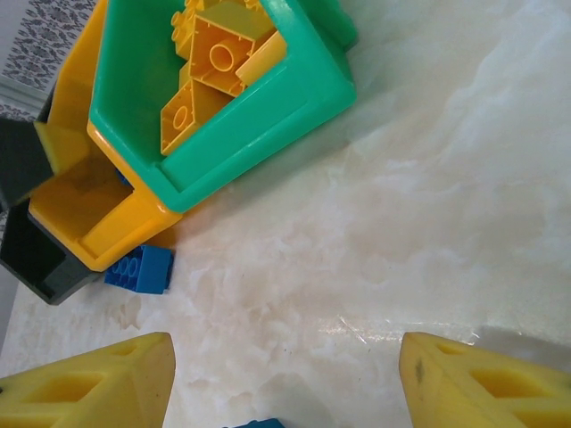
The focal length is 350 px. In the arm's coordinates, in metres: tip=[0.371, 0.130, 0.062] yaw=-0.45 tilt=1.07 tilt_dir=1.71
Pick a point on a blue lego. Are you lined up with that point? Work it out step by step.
Blue lego: at (144, 271)
Spot straight below the gripper: (386, 349)
Offset right in the image ≈ -0.163 m
Offset up in the image ≈ 0.051 m
Image right, in the arm's axes = (cos(yaw), sin(yaw)) = (cos(-0.45), sin(-0.45)) = (0.900, -0.435)
Image up, in the arm's axes = (-sin(yaw), cos(yaw)) = (0.435, 0.900)
Move = offset right × image right + offset up × image up = -0.163 × (0.900, -0.435) + 0.051 × (0.435, 0.900) = (-0.125, 0.117) m
Target = tip + move = (0.371, 0.130) + (-0.125, 0.117) = (0.246, 0.247) m
Distance to move = √((-0.125)² + 0.117²) = 0.171 m
Lined up (within 0.02 m)? 0.171 ≥ 0.02, so no
